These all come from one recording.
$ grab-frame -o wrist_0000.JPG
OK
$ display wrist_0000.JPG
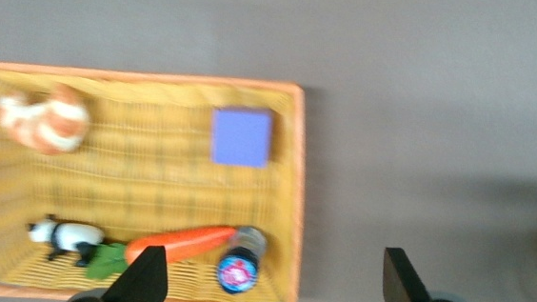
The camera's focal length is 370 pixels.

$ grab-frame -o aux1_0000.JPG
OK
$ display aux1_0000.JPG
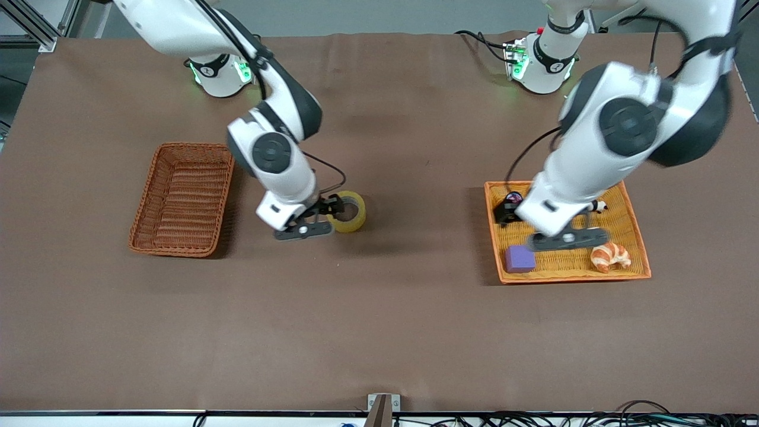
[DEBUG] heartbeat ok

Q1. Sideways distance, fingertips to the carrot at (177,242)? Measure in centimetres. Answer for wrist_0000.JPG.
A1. Left by 14.5cm

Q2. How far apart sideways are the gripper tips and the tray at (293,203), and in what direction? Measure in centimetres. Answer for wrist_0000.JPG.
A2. Right by 0.5cm

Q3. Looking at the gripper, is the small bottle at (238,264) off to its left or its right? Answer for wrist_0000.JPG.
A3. Left

